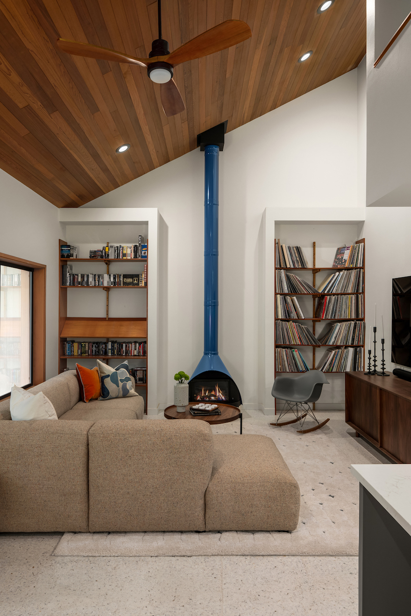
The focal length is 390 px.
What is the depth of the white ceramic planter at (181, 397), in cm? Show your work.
Opposite edges: (181, 383), (181, 412)
Actual span ~ 28.2 cm
Span in pixels = 412 - 383 = 29 px
Depth = focal length * actual span / span in pixels = 390 * 28.2 / 29 = 379.2 cm
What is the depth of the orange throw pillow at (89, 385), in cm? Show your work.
Opposite edges: (79, 364), (85, 402)
Actual span ~ 39.4 cm
Span in pixels = sqrt((85 - 79)**2 + (402 - 364)**2) = 38 px
Depth = focal length * actual span / span in pixels = 390 * 39.4 / 38 = 404.4 cm
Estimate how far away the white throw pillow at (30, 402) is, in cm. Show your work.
Opposite edges: (10, 410), (55, 410)
Actual span ~ 28.5 cm
Span in pixels = 55 - 10 = 45 px
Depth = focal length * actual span / span in pixels = 390 * 28.5 / 45 = 247.0 cm
